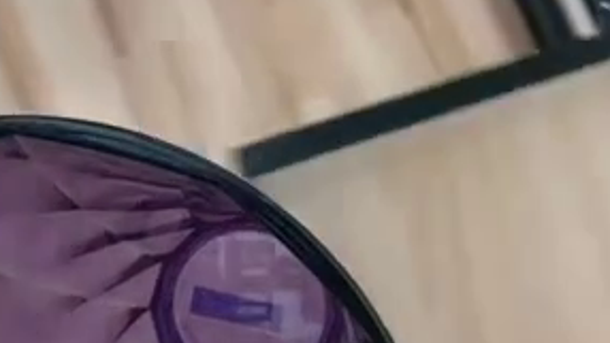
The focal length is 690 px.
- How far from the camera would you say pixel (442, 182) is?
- about 27.7 cm
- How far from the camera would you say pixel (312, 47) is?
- about 45.3 cm
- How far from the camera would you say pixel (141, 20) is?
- about 45.7 cm
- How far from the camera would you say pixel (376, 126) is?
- about 27.4 cm
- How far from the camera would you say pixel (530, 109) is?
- about 28.5 cm
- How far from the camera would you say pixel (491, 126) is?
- about 28.3 cm
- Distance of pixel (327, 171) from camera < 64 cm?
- yes
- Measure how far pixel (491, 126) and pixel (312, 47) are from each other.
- about 19.3 cm
